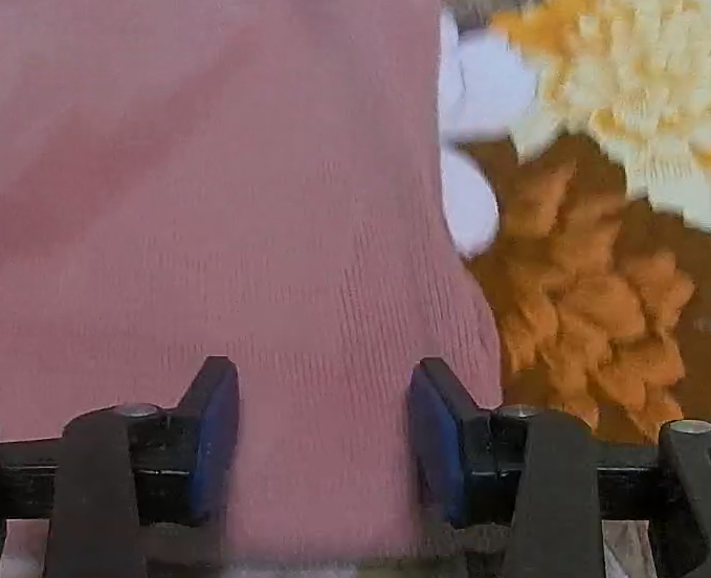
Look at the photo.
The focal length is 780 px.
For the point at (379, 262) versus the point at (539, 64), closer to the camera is the point at (379, 262).
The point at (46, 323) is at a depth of 7.5 in.
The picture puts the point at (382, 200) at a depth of 8.4 in.
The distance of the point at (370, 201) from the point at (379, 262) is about 0.9 in.
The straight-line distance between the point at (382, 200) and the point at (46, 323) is 3.8 in.
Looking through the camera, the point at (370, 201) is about 8.4 in away.
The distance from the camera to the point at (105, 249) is 8.1 in.
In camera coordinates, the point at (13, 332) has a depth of 7.5 in.
